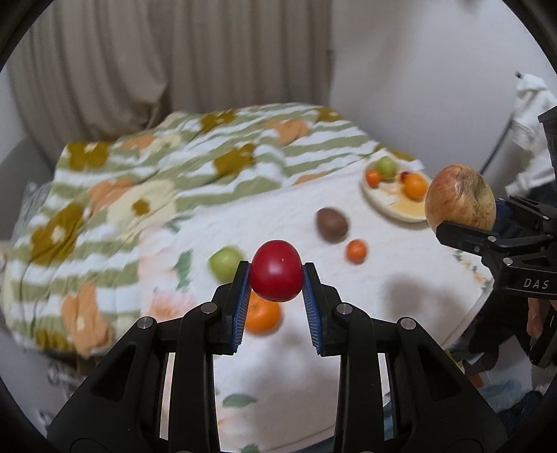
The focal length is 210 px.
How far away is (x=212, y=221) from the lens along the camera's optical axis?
1.247 feet

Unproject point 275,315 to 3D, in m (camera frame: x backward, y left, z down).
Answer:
(-0.234, 0.002, 0.122)

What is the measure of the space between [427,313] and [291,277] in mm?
297

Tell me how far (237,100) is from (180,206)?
0.985m

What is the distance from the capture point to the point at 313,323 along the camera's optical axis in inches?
3.08

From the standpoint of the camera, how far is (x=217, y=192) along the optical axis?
2.306 feet

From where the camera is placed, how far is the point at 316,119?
1092mm

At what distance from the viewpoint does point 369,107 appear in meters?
1.072

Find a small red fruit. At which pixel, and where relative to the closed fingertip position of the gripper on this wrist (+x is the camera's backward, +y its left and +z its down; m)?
(276, 271), offset (0.024, 0.001, -0.005)

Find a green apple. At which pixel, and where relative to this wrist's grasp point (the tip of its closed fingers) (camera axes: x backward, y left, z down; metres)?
[225, 261], offset (-0.144, 0.069, 0.030)

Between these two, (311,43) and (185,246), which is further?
(311,43)

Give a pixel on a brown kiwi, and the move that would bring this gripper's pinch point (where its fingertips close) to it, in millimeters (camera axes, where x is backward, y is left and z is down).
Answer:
(331, 225), offset (-202, -86, -15)

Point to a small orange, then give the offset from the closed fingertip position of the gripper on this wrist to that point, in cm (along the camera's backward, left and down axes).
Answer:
[356, 250], offset (-17.9, -12.0, 2.2)

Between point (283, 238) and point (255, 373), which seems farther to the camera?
point (283, 238)

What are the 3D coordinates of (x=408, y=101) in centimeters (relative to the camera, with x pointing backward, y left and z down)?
(-80.7, -64.3, -54.9)

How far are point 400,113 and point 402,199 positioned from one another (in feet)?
2.511

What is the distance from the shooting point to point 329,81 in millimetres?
1290

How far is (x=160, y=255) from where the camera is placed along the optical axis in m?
0.325

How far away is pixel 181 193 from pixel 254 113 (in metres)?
0.708

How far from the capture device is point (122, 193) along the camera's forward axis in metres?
0.639

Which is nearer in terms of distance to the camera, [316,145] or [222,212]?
[222,212]
